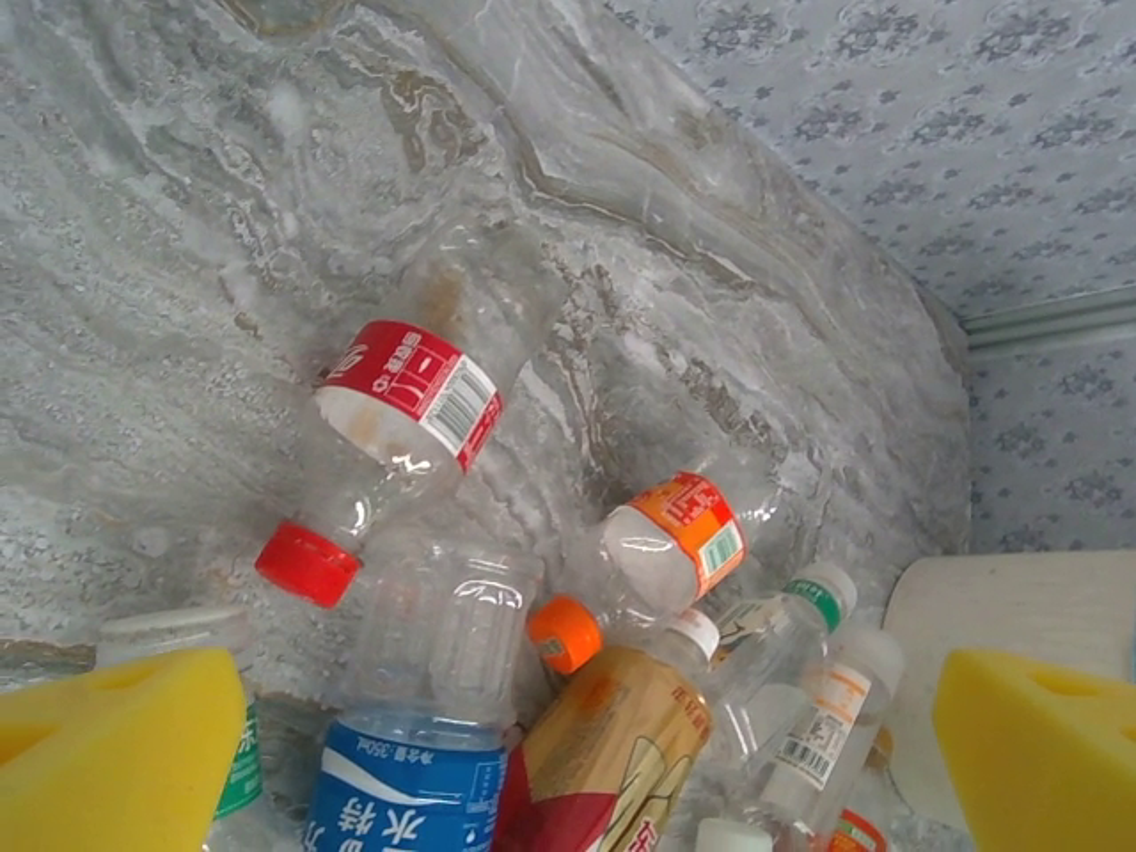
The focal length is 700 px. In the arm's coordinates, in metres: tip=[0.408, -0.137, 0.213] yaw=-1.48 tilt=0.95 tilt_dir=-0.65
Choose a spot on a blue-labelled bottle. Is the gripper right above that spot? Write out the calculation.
Blue-labelled bottle: pixel (409, 780)
Where the gripper would land: (228, 619)
Offset right in the image ≈ 0.053 m
Offset up in the image ≈ -0.052 m
Image right, in the arm's axes = (cos(yaw), sin(yaw)) = (cos(-1.48), sin(-1.48)) = (0.091, -0.996)
Image up, in the arm's axes = (-sin(yaw), cos(yaw)) = (0.996, 0.091)
Move = offset right × image right + offset up × image up = 0.053 × (0.091, -0.996) + (-0.052) × (0.996, 0.091) = (-0.047, -0.058) m
New position = tip + move = (0.408, -0.137) + (-0.047, -0.058) = (0.361, -0.195) m
Distance to move = √((-0.047)² + (-0.058)²) = 0.075 m
Lined up (within 0.02 m)? 0.075 ≥ 0.02, so no
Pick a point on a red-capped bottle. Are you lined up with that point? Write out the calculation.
Red-capped bottle: pixel (382, 435)
Where the gripper would land: (228, 619)
Offset right in the image ≈ 0.040 m
Offset up in the image ≈ 0.059 m
Image right, in the arm's axes = (cos(yaw), sin(yaw)) = (cos(-1.48), sin(-1.48)) = (0.091, -0.996)
Image up, in the arm's axes = (-sin(yaw), cos(yaw)) = (0.996, 0.091)
Move = offset right × image right + offset up × image up = 0.040 × (0.091, -0.996) + 0.059 × (0.996, 0.091) = (0.062, -0.034) m
New position = tip + move = (0.408, -0.137) + (0.062, -0.034) = (0.470, -0.171) m
Distance to move = √(0.062² + (-0.034)²) = 0.071 m
Lined up (within 0.02 m)? 0.071 ≥ 0.02, so no
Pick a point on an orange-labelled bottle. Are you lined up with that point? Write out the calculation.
Orange-labelled bottle: pixel (673, 533)
Where the gripper would land: (228, 619)
Offset right in the image ≈ 0.192 m
Offset up in the image ≈ 0.031 m
Image right, in the arm's axes = (cos(yaw), sin(yaw)) = (cos(-1.48), sin(-1.48)) = (0.091, -0.996)
Image up, in the arm's axes = (-sin(yaw), cos(yaw)) = (0.996, 0.091)
Move = offset right × image right + offset up × image up = 0.192 × (0.091, -0.996) + 0.031 × (0.996, 0.091) = (0.048, -0.188) m
New position = tip + move = (0.408, -0.137) + (0.048, -0.188) = (0.456, -0.325) m
Distance to move = √(0.048² + (-0.188)²) = 0.194 m
Lined up (within 0.02 m)? 0.194 ≥ 0.02, so no
